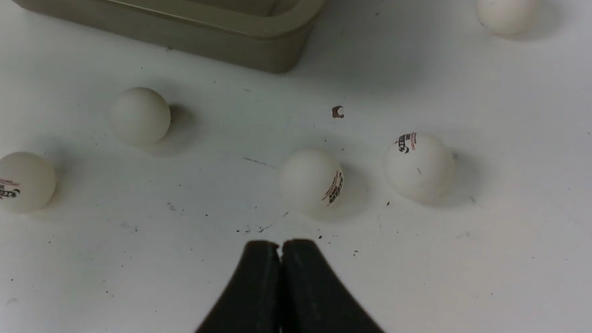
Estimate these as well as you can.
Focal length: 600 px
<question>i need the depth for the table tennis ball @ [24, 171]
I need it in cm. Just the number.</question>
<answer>37.9</answer>
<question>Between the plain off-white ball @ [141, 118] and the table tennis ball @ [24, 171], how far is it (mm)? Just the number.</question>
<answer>80</answer>
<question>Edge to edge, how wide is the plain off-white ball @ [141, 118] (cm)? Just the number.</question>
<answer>3.8</answer>
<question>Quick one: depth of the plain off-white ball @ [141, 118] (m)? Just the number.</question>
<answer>0.384</answer>
